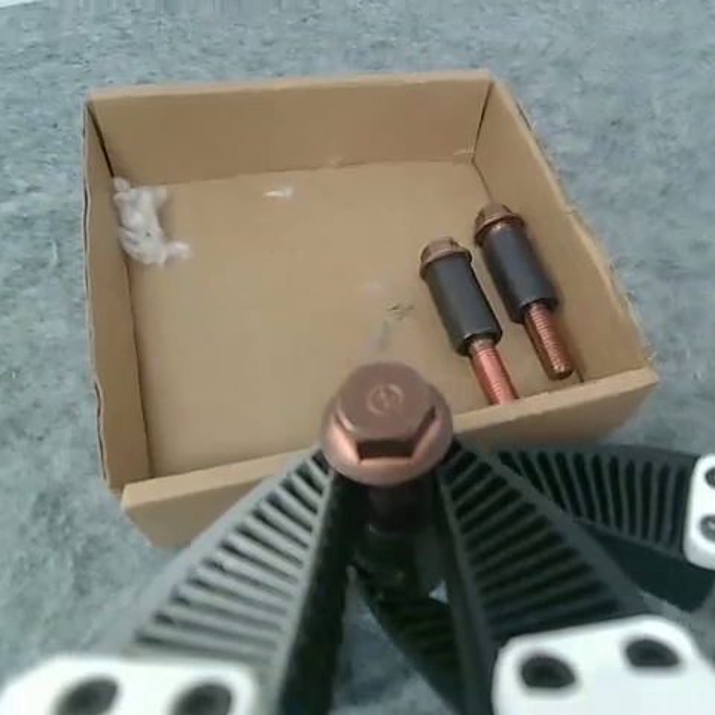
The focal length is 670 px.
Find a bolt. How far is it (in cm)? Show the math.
Position in the image: (386, 425)
Edge pixels: (347, 477), (425, 380)
Apparent size = sqrt((425 - 347)**2 + (477 - 380)**2) = 124 px
Real size ~ 1.9 cm
Distance from the camera = focal length * real size / apparent size = 670 * 1.9 / 124 = 10.3 cm
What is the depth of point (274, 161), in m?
0.28
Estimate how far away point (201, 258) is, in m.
0.25
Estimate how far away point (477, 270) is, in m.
0.27
